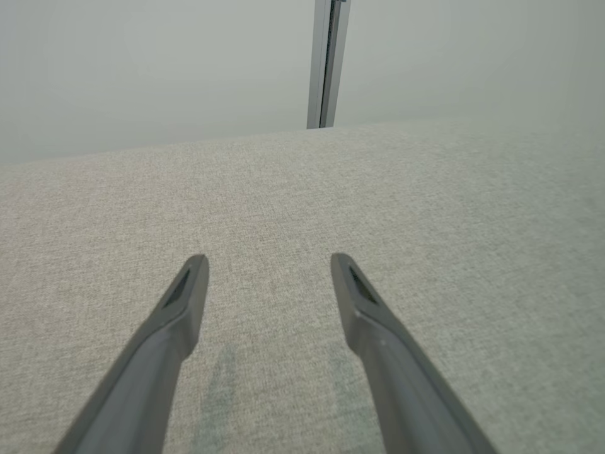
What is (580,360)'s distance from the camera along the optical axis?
0.481ft

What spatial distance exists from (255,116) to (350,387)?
550mm

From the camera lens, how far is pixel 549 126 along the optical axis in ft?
1.412

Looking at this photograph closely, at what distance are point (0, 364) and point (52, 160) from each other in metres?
0.255

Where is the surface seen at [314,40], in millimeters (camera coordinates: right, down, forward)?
(21, -331, 546)

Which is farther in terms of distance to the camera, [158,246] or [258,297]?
[158,246]

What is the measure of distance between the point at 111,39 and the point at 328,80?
1.252ft

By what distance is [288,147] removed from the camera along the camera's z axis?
304 mm

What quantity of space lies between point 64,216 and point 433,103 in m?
0.736

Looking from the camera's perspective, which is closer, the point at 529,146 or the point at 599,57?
the point at 529,146

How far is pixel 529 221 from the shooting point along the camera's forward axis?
0.228 m

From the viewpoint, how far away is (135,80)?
479 millimetres

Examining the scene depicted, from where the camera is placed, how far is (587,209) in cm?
24.7

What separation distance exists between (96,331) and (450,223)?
21.5 cm

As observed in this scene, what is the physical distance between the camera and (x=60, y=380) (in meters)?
0.120

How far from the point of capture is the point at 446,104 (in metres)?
0.723

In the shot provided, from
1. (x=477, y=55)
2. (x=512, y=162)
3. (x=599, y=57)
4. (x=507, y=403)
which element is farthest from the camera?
(x=599, y=57)

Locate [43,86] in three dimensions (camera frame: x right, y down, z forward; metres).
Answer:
(-0.401, -0.220, 0.436)

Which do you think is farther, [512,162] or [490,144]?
[490,144]

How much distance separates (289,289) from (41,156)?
576 millimetres

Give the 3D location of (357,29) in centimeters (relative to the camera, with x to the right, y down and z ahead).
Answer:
(10.0, -36.1, 56.7)

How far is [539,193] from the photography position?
25.9 centimetres

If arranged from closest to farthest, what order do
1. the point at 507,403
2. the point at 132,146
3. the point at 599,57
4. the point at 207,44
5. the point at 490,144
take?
the point at 507,403 → the point at 490,144 → the point at 207,44 → the point at 132,146 → the point at 599,57
